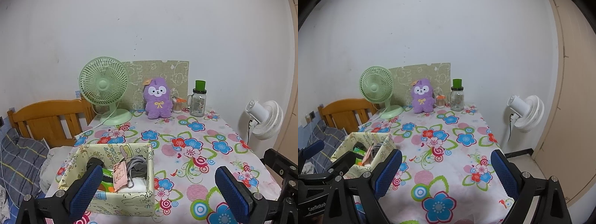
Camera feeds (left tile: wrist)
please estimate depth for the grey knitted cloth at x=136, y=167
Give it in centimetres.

28.0 centimetres from the camera.

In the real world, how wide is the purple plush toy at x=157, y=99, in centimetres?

Close to 12.5 centimetres.

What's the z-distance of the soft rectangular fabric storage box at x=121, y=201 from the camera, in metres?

Approximately 0.209 metres.

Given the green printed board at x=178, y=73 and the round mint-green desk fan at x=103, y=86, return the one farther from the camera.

That's the green printed board.

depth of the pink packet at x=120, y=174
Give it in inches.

10.9 inches from the camera.

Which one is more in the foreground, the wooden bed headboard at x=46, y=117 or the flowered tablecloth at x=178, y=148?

The flowered tablecloth is closest.

